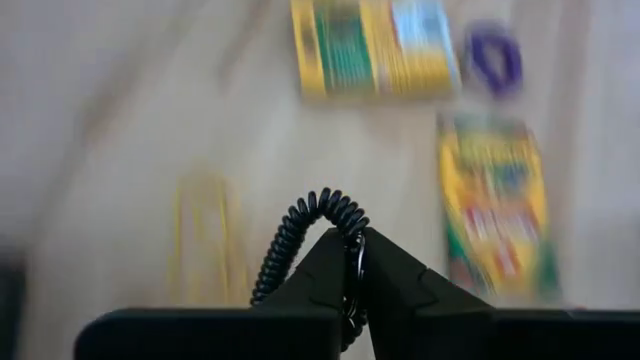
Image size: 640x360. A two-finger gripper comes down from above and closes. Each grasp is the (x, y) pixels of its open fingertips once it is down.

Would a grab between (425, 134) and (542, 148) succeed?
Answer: No

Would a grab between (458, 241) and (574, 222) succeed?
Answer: No

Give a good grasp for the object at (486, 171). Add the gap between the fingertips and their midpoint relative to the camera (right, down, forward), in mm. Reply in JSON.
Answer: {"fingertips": [[426, 208], [549, 216]], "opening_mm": 90, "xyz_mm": [110, 20, 212]}

